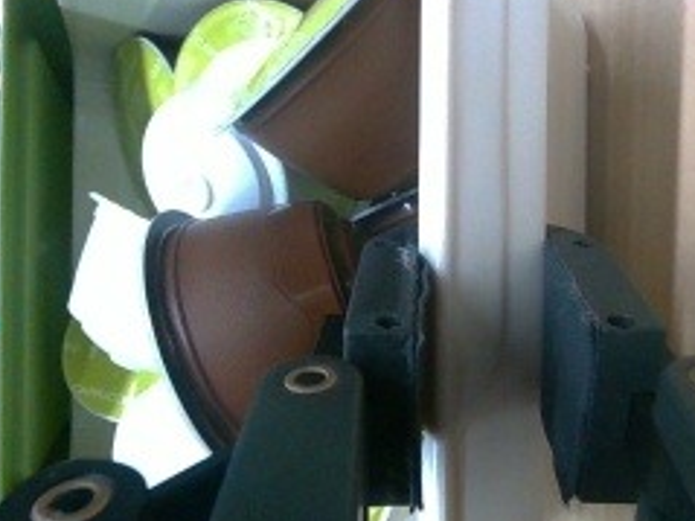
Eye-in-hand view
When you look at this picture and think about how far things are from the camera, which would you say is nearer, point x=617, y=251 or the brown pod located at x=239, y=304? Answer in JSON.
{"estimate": "brown pod located at x=239, y=304"}
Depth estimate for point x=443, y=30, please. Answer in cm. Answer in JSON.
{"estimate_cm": 8.2}
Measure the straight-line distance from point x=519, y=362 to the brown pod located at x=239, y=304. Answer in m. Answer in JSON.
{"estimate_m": 0.042}
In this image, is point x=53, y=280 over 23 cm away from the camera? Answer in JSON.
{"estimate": false}
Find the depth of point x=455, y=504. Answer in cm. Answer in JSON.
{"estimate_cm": 8.3}
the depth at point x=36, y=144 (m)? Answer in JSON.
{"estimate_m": 0.170}
